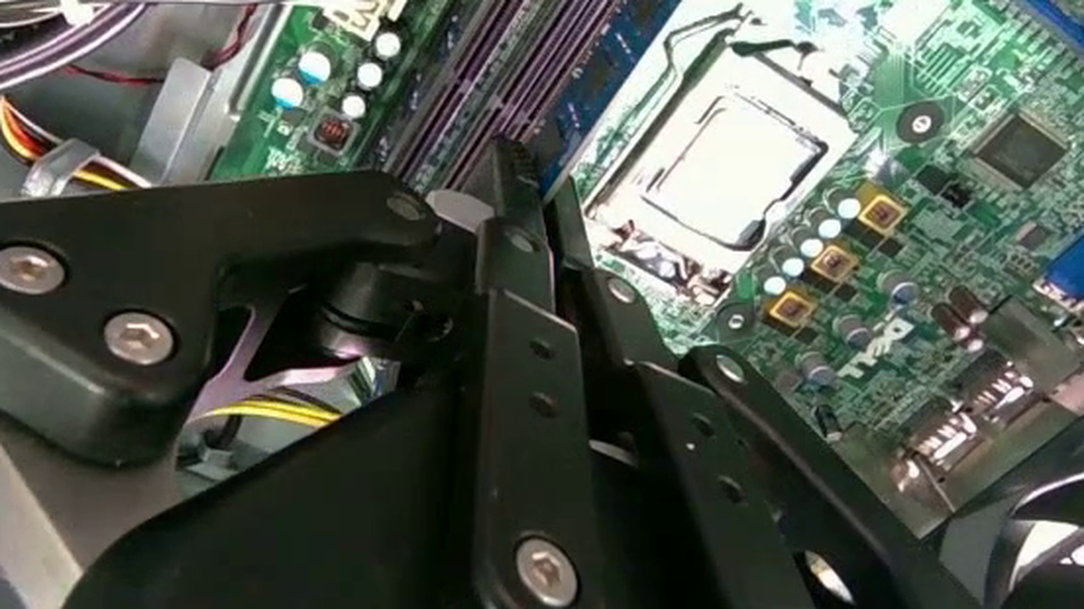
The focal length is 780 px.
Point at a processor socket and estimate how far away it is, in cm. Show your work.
Location: (747, 138)
Opposite edges: (664, 245), (795, 77)
Size in pixels = sqrt((795 - 664)^2 + (245 - 77)^2) = 213 px
True size: about 5.5 cm
Distance from the camera = focal length * true size / size in pixels = 780 * 5.5 / 213 = 20.1 cm
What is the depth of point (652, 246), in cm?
22.0
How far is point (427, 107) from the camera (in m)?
0.196
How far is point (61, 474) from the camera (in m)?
0.070
